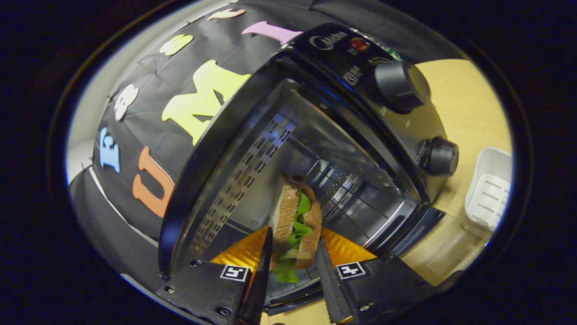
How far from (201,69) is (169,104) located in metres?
0.22

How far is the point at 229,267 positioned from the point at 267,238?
53 mm

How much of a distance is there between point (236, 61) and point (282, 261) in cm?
70.3

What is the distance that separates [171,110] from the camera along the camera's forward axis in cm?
45.8

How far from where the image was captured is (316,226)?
11.4 centimetres

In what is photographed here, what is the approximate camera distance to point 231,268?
6.0 centimetres

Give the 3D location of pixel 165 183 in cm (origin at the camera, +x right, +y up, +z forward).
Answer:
(-51.3, -9.3, 46.8)

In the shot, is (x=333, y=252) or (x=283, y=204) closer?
(x=333, y=252)

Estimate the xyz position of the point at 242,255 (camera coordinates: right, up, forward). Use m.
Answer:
(-0.032, -0.071, 0.081)

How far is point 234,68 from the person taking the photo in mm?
463

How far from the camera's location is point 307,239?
0.349 feet

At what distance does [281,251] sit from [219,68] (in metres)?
0.69

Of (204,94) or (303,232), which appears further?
(204,94)

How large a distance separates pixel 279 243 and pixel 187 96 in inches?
26.32

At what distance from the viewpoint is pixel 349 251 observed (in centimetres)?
8.4

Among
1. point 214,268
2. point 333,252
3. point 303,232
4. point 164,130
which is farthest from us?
point 164,130

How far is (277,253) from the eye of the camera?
10.5 centimetres

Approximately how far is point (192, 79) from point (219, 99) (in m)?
0.21

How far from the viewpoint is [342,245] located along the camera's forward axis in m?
0.10

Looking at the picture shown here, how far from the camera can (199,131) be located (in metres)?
0.48

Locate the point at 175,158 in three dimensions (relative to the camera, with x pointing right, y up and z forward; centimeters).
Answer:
(-44.8, 2.4, 47.2)

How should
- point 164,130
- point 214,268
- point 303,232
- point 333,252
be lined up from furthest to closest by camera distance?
point 164,130, point 303,232, point 333,252, point 214,268

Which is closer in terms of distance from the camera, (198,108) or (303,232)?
(303,232)
